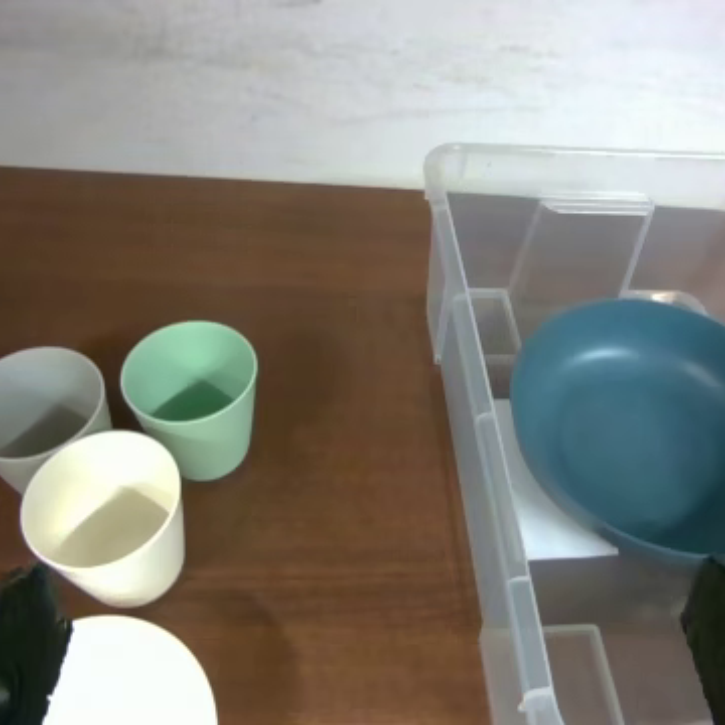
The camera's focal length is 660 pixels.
(1) which way to nudge the arm for the green cup, left or right
Solution: left
(2) By how much should the gripper move forward to bring its tips level with the white plate at x=131, y=677?
Solution: roughly 15cm
(3) Distance and direction, both horizontal and vertical, from the gripper's aim to the white plate at x=131, y=677?
Solution: left: 13cm, down: 21cm
(4) How far is the green cup beyond where the jaws currently end, along the gripper axis?
Solution: roughly 30cm
